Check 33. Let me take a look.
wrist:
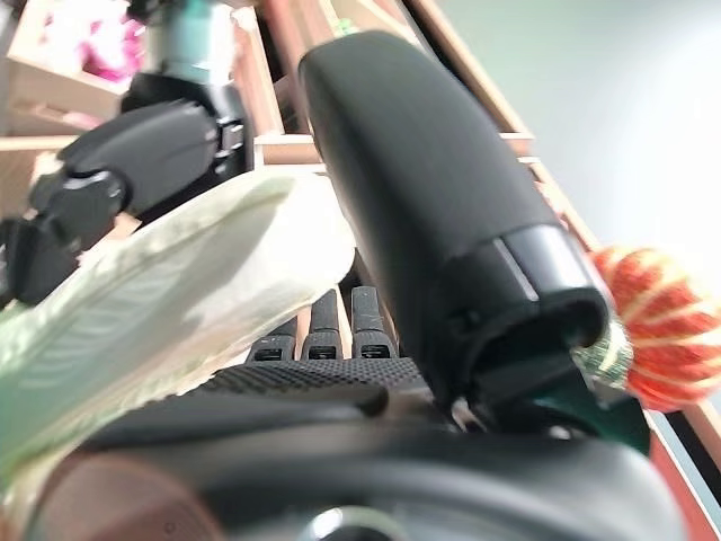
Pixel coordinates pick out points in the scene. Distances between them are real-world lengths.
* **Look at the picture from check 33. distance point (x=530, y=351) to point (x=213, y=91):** 208 millimetres
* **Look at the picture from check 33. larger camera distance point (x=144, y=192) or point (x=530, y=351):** Point (x=144, y=192)
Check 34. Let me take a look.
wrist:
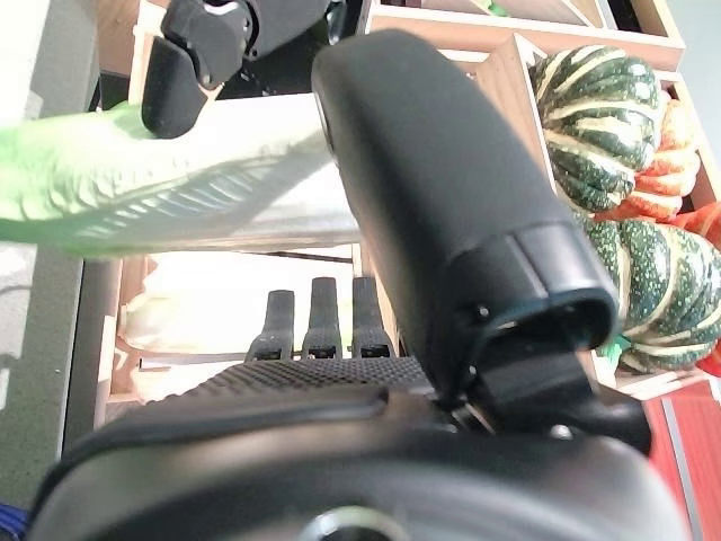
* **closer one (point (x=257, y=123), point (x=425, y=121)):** Point (x=425, y=121)
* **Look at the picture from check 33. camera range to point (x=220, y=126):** 191 millimetres
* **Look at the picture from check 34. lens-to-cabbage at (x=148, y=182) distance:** 152 millimetres
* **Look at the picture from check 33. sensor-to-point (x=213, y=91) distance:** 195 millimetres
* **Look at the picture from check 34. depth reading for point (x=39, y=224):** 164 millimetres
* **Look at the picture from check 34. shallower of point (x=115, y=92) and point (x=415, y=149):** Point (x=415, y=149)
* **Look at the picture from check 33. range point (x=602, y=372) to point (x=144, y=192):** 447 millimetres
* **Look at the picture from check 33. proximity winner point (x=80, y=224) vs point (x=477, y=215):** Point (x=477, y=215)
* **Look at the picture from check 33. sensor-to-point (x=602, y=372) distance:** 370 millimetres
